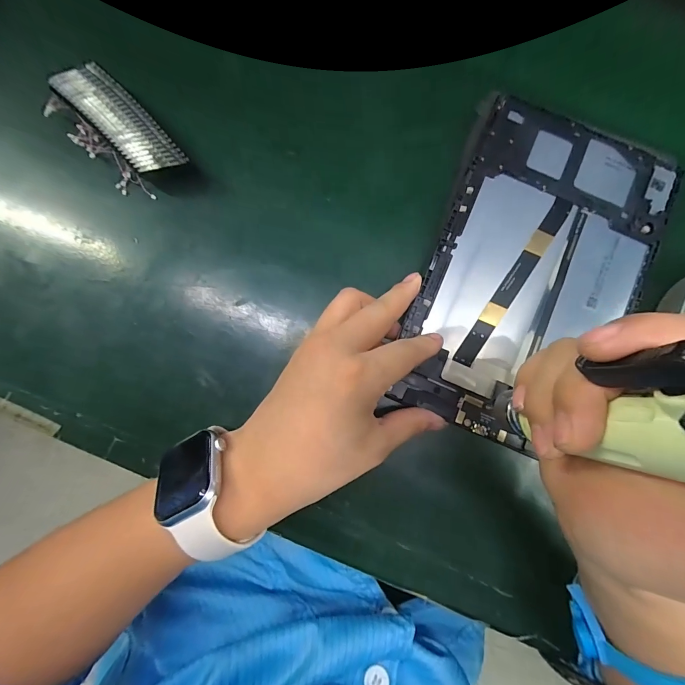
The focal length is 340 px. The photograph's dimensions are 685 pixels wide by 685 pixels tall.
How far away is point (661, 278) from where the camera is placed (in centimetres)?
26.7

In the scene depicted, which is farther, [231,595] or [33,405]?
[231,595]

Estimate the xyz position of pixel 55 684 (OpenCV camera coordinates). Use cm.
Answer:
(-16.7, 19.8, 19.7)

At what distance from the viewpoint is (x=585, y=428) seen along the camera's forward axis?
127mm

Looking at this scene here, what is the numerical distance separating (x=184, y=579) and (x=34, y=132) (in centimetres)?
39.1

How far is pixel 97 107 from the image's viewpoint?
0.779ft

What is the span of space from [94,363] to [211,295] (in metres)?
0.097

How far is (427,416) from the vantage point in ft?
0.757

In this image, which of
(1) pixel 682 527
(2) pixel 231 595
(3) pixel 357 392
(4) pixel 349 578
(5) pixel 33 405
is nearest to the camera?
(1) pixel 682 527

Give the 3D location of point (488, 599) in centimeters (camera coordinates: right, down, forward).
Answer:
(10.3, 18.2, 24.0)

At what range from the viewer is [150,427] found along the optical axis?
9.30 inches

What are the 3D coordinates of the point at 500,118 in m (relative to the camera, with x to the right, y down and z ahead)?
(0.117, -0.166, 0.252)

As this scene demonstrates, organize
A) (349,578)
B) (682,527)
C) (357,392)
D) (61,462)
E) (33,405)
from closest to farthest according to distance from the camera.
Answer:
(682,527), (357,392), (33,405), (349,578), (61,462)

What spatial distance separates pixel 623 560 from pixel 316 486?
0.438ft

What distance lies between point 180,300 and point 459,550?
0.271 metres

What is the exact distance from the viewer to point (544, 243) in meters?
0.247

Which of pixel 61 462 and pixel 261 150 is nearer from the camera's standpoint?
pixel 261 150

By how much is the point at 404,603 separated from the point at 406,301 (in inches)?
11.97

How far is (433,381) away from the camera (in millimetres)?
238

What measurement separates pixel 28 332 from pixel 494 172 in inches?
13.99

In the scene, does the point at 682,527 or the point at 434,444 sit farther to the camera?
the point at 434,444

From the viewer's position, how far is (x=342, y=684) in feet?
0.858

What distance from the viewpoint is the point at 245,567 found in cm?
28.9
